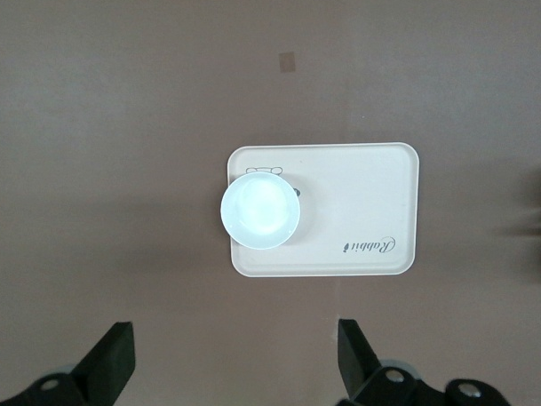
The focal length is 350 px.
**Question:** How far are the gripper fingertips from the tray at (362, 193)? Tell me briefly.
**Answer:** 17.3 inches.

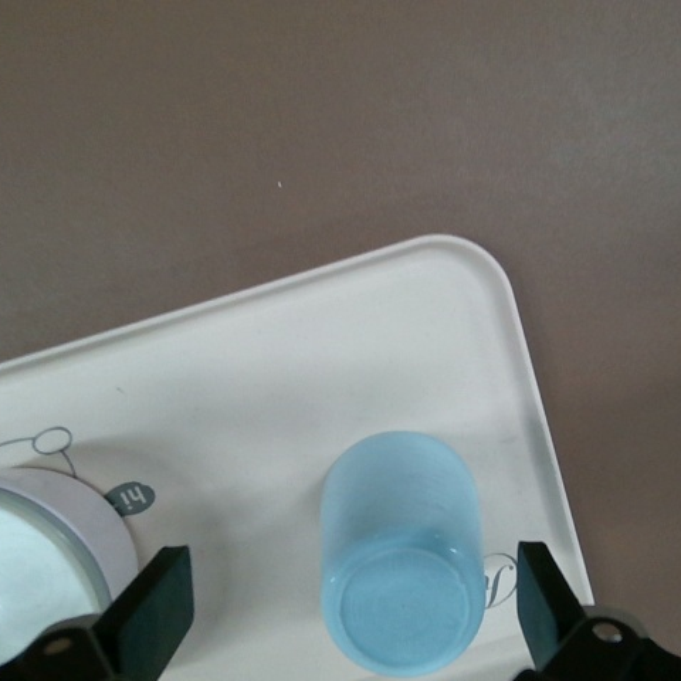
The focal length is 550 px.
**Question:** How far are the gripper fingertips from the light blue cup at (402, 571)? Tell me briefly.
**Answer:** 0.6 inches.

